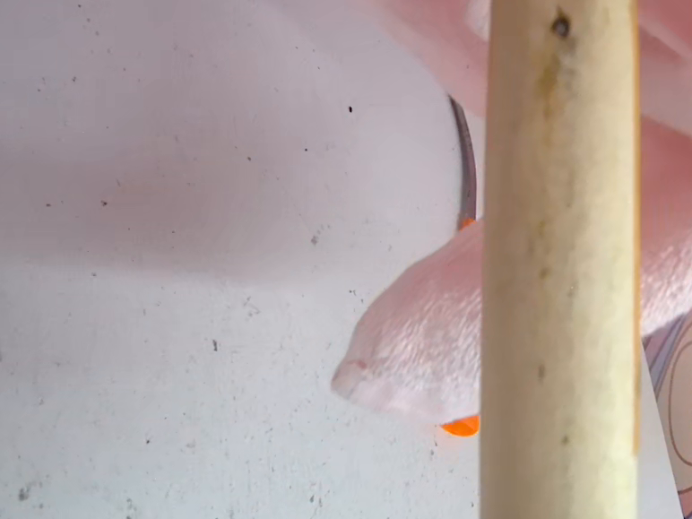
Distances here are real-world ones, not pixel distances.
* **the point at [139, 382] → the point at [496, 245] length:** 0.190 meters.
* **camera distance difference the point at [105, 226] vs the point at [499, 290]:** 0.173 meters.
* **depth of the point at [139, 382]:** 0.246 meters.
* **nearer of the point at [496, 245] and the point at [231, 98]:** The point at [496, 245].
